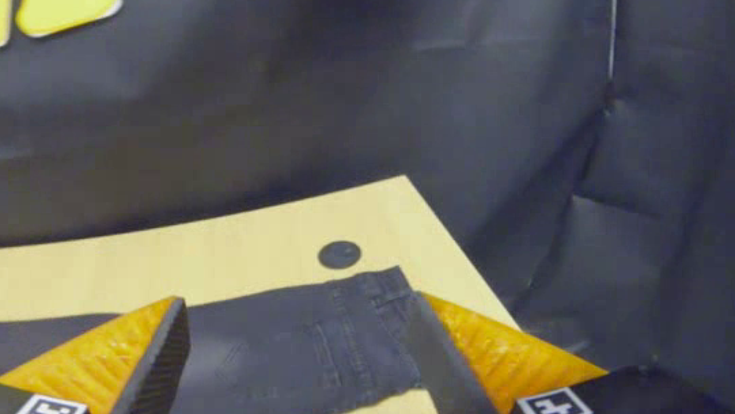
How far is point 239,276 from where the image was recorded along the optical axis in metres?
0.530

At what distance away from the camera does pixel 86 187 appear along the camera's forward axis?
1.845 feet

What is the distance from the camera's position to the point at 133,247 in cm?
58.8

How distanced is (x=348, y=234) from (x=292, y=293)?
143mm

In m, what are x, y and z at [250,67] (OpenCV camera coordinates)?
(-0.149, -0.203, 0.517)

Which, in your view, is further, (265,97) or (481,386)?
(265,97)

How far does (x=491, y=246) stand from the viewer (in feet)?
2.797

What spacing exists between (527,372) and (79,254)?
0.677 meters

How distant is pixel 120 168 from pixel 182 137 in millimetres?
115

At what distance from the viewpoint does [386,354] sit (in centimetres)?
39.4

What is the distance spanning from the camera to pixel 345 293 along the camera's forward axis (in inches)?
18.23

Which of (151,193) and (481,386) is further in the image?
(151,193)

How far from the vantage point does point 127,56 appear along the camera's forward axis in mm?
455

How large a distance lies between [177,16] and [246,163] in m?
0.260

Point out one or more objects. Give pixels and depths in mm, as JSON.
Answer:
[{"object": "waist", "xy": [371, 318], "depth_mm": 433}, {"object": "jeans", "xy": [291, 360], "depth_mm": 399}]

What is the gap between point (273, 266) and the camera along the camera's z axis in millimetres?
543

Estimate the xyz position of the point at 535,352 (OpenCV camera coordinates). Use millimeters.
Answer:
(48, 48, 110)

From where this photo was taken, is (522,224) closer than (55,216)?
No
